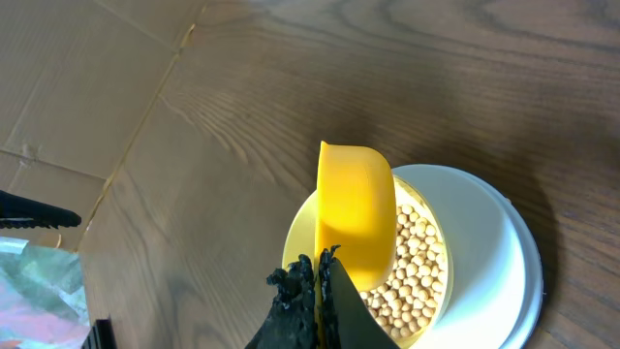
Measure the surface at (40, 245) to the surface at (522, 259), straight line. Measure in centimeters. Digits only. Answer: 101.6
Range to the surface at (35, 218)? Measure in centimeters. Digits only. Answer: 19.2
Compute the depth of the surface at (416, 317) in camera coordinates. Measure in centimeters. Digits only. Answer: 19.8
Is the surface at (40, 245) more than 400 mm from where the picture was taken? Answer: yes
